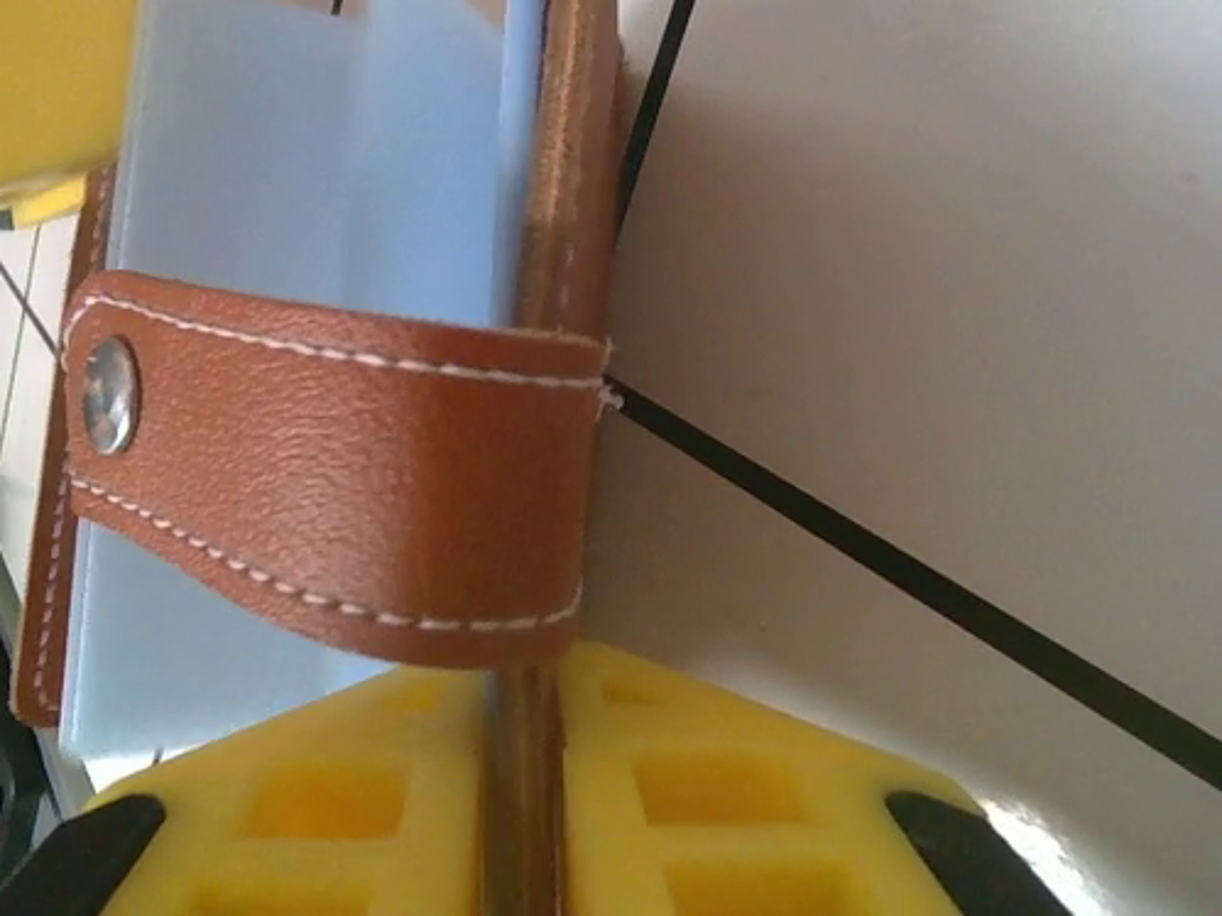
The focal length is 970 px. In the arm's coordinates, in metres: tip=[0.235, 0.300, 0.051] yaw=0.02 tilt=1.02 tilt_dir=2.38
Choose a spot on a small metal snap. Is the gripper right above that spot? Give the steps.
Small metal snap: at (113, 371)
Where the gripper would land: (771, 653)
Error right in the image: about -0.001 m
Error up in the image: about 0.029 m
Image right, in the arm's axes = (cos(yaw), sin(yaw)) = (cos(0.02), sin(0.02)) = (1.000, 0.020)
Image up, in the arm's axes = (-sin(yaw), cos(yaw)) = (-0.020, 1.000)
Move = error right * image right + error up * image up = -0.001 * (1.000, 0.020) + 0.029 * (-0.020, 1.000) = (-0.002, 0.029) m
Goal = tip + move = (0.235, 0.300) + (-0.002, 0.029) = (0.233, 0.329) m
Distance to move = sqrt((-0.002)^2 + 0.029^2) = 0.029 m
Lined up (within 0.02 m)? 0.029 >= 0.02, so no
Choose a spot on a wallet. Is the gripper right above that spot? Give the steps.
Wallet: at (368, 476)
Where the gripper would land: (771, 653)
Error right in the image: about 0.023 m (as if seen from straight overhead; perspective puts the point's pixel left of the landing spot)
Error up in the image: about 0.020 m
Image right, in the arm's axes = (cos(yaw), sin(yaw)) = (cos(0.02), sin(0.02)) = (1.000, 0.020)
Image up, in the arm's axes = (-sin(yaw), cos(yaw)) = (-0.020, 1.000)
Move = error right * image right + error up * image up = 0.023 * (1.000, 0.020) + 0.020 * (-0.020, 1.000) = (0.023, 0.020) m
Goal = tip + move = (0.235, 0.300) + (0.023, 0.020) = (0.258, 0.320) m
Distance to move = sqrt(0.023^2 + 0.020^2) = 0.030 m
Lined up (within 0.02 m)? 0.030 >= 0.02, so no
